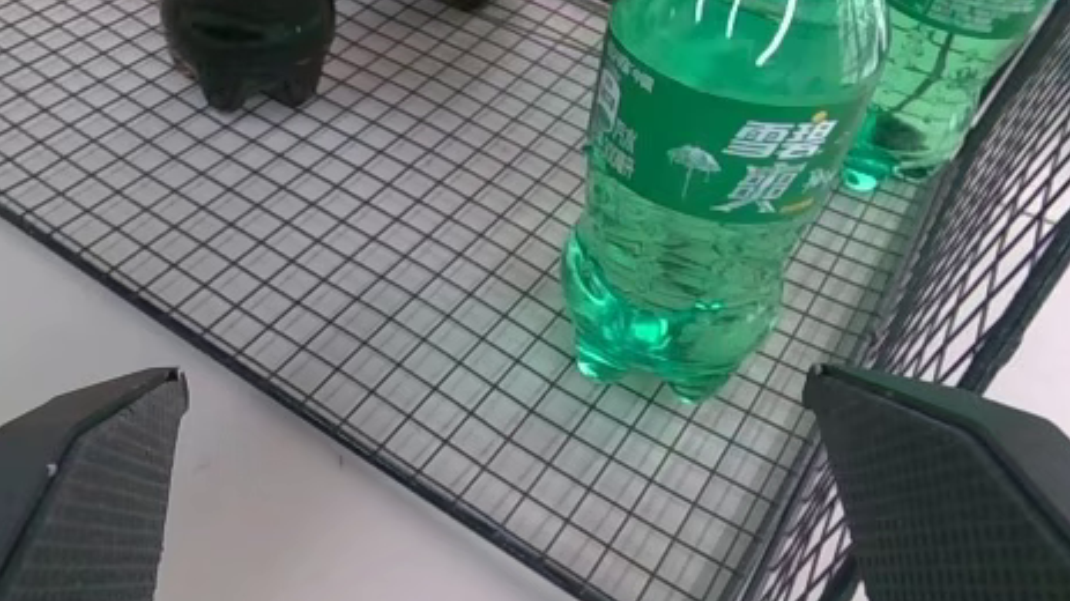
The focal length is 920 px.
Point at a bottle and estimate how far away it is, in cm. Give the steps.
Position in the image: (733, 128)
Endpoints: (601, 53), (864, 104)
Apparent span = sqrt((864 - 601)^2 + (104 - 53)^2) = 268 px
Actual span: about 5.8 cm
Distance = focal length * actual span / apparent span = 920 * 5.8 / 268 = 19.9 cm
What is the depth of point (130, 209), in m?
0.302
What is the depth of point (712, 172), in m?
0.205
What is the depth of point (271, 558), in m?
0.231
